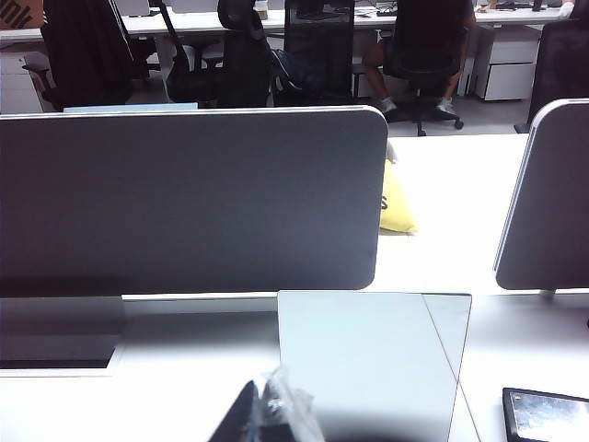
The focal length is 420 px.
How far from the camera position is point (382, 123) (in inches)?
22.78

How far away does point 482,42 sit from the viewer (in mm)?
3897

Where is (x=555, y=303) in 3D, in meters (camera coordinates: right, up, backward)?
(0.440, -0.144, -0.725)

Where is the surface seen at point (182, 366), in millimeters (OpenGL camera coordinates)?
(-178, -222, -639)

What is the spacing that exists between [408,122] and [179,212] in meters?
3.213

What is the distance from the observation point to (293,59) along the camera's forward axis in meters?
2.955

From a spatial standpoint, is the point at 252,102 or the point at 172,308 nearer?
the point at 172,308

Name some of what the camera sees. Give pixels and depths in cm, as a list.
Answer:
- upright grey panel (368, 360): 45.7 cm

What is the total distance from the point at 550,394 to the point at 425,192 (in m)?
0.590

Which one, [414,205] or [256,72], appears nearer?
[414,205]

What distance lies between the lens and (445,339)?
0.441 meters

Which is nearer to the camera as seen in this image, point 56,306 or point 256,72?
point 56,306

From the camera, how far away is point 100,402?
0.590m

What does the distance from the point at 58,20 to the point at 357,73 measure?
214.1 cm

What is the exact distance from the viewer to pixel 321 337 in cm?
44.5

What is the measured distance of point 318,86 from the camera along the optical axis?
3.007 metres

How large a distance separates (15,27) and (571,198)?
141.26 inches

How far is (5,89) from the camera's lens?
3007 mm
